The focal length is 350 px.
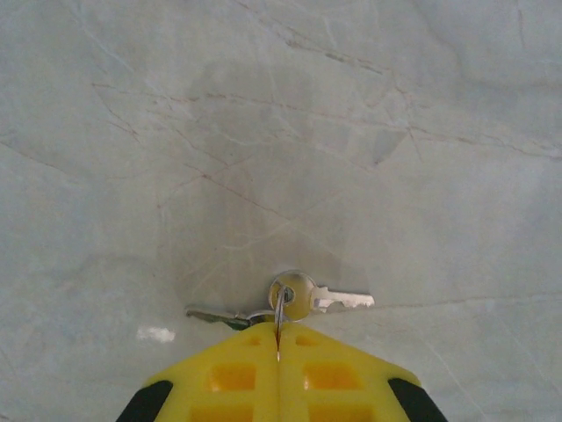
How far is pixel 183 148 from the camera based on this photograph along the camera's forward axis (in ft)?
0.279

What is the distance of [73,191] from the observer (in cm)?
8.6

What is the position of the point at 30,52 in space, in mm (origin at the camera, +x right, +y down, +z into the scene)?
(-56, -36, 77)

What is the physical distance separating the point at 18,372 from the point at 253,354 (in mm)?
75

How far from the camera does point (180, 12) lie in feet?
0.253

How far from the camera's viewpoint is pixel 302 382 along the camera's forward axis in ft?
0.209

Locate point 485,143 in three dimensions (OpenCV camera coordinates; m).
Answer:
(0.055, -0.018, 0.090)

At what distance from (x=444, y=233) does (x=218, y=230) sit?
6.3cm

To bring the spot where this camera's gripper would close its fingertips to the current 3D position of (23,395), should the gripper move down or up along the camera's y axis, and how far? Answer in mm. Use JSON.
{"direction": "down", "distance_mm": 18}

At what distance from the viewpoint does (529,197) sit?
95 millimetres

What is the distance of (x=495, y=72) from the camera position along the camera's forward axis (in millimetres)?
86

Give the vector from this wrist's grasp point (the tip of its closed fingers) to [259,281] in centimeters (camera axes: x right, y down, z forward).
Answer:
(-0.5, -1.6, 0.3)

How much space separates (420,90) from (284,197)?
4.3 cm

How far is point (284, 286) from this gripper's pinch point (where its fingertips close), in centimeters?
1.5

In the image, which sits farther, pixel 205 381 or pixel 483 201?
pixel 483 201

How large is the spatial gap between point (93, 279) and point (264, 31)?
77 millimetres

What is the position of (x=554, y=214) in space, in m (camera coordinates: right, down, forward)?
(0.079, 0.001, 0.097)

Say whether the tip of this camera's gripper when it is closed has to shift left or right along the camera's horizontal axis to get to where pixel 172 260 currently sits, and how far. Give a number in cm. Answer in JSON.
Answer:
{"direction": "left", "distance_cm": 2.9}

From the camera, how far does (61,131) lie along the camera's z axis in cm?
8.2

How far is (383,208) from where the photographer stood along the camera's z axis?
93 millimetres

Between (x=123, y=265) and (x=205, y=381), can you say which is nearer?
(x=205, y=381)

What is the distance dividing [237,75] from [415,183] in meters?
0.054

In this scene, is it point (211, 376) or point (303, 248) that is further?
point (303, 248)

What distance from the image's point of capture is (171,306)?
9.6 centimetres

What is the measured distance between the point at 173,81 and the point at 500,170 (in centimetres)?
8.8
